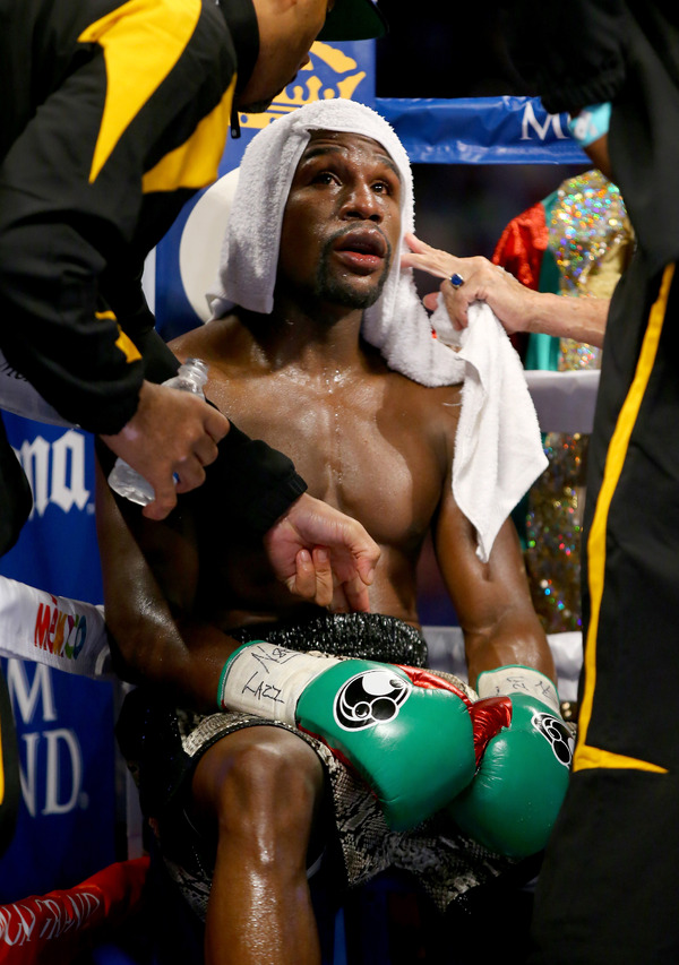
The camera sees the green boxing glove at (x=364, y=721) at a depth of 158 centimeters.
In this image, the depth of the boxing trunks is roughly 164 centimeters.
The clear plastic bottle at (x=126, y=472) lies at roughly 154 centimeters from the camera.
The depth of the spot at pixel (x=570, y=68) is 126 centimeters.
Looking through the camera, the spot at pixel (x=42, y=355) is about 131 centimeters away.
The scene depth at the spot at pixel (x=265, y=662) is 170 centimeters.
From where the picture was taken, the spot at pixel (x=498, y=508) is about 198 centimeters away.
The boxing trunks at (x=352, y=800) and the clear plastic bottle at (x=126, y=472) are 42 centimeters apart.
